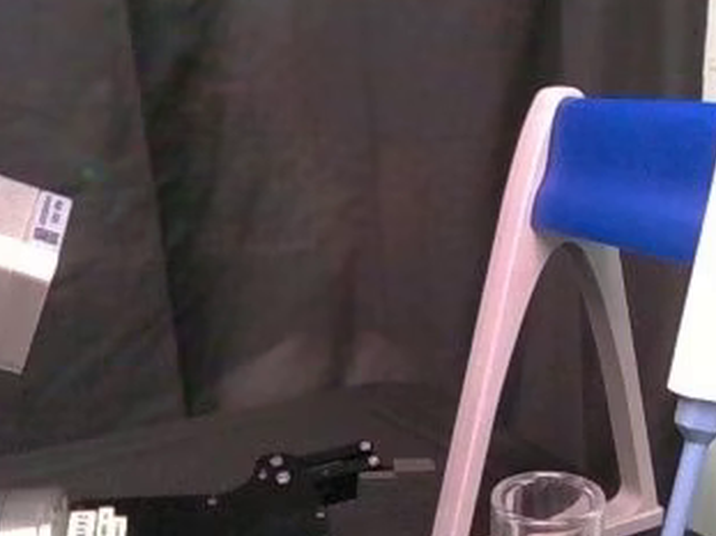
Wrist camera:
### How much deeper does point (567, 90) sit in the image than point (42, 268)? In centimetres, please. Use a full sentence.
With point (42, 268) set to zero depth, point (567, 90) sits at 21.7 cm.

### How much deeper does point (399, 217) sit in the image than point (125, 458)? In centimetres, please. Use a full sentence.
With point (125, 458) set to zero depth, point (399, 217) sits at 11.8 cm.

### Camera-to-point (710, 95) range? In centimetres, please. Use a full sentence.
Along the camera's viewing axis, point (710, 95) is 86.4 cm out.

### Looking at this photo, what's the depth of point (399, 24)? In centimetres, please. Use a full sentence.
From where the picture was taken, point (399, 24) is about 79.2 cm away.

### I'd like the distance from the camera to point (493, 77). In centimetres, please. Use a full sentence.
From the lens, point (493, 77) is about 82.2 cm away.

